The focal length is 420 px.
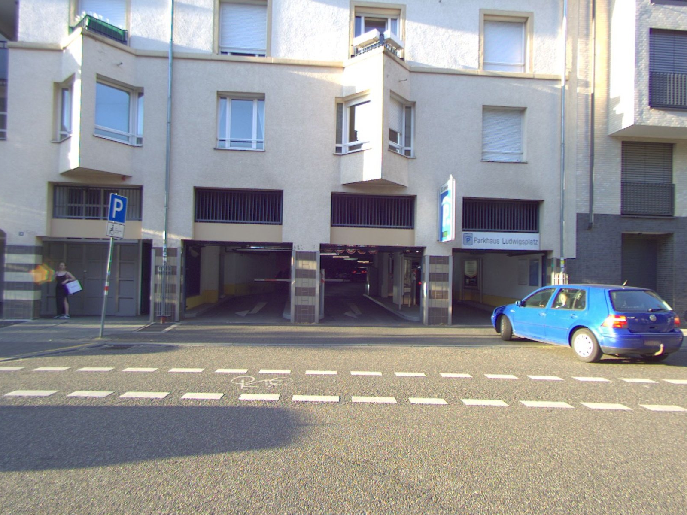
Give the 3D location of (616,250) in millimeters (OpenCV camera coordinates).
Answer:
(8621, -205, 13707)

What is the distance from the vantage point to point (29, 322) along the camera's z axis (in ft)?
35.6

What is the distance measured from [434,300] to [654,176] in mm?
8113

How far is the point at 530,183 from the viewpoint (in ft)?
43.5

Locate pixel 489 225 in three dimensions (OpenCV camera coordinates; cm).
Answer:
(504, -107, 1488)

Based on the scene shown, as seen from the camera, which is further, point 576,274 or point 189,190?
point 576,274

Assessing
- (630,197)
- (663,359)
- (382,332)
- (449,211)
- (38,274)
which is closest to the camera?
(663,359)

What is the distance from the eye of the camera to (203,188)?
13.8m

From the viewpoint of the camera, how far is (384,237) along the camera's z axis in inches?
505

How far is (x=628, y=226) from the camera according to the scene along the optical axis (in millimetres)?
13563

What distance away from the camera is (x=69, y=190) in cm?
1381

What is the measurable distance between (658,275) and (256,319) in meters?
12.9

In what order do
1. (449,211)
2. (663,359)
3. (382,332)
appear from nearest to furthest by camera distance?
(663,359) → (382,332) → (449,211)

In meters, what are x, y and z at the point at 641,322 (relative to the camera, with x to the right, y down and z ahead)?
(5.32, 1.12, 7.75)

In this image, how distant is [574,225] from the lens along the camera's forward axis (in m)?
13.4

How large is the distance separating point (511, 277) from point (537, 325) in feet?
23.2

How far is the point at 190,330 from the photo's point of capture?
10.4 meters

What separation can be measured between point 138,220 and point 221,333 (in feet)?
14.8

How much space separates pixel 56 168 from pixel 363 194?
8730 mm

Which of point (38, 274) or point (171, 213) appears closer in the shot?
point (171, 213)

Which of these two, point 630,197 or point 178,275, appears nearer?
point 178,275

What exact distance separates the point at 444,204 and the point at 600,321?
17.2 feet

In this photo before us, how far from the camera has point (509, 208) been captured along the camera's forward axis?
1338 centimetres
